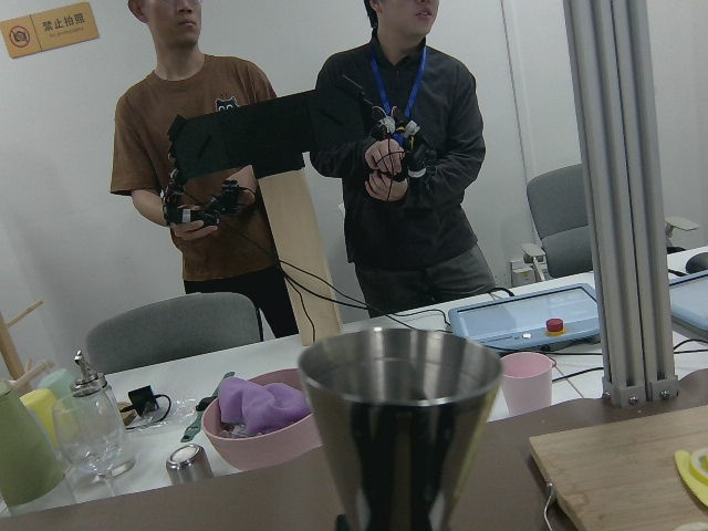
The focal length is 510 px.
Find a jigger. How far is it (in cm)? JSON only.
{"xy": [372, 401], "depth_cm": 16.8}
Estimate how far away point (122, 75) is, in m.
2.24
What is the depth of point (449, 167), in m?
1.36
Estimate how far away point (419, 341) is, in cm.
24.1
